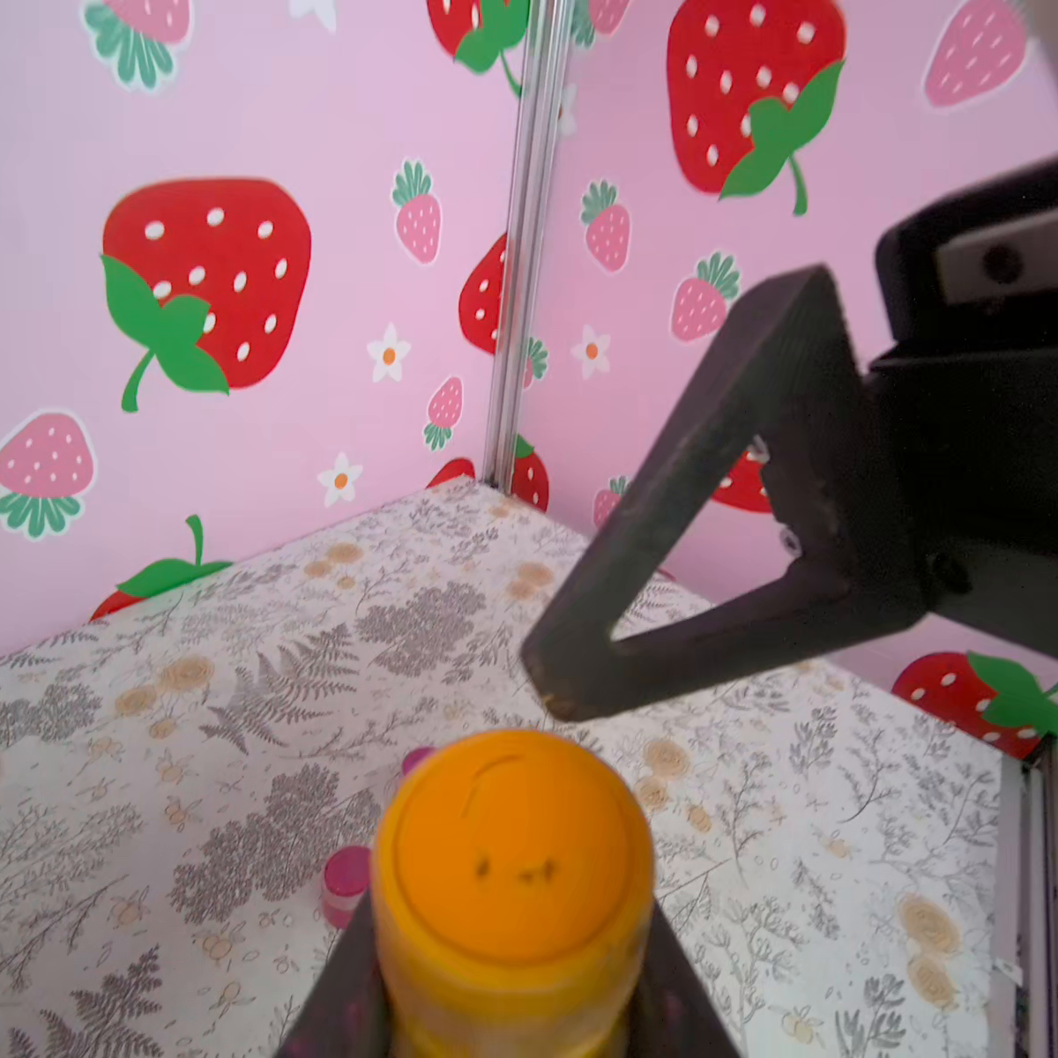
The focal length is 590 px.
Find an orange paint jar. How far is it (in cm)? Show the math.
Pixel: (512, 1004)
Edge pixels: (373, 894), (652, 894)
Size in pixels = 652 - 373 = 279 px
Actual size ≈ 3.0 cm
Distance from the camera = focal length * actual size / size in pixels = 590 * 3.0 / 279 = 6.3 cm
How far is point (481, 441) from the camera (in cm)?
86.6
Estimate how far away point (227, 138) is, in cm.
47.2
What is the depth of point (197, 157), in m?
0.461
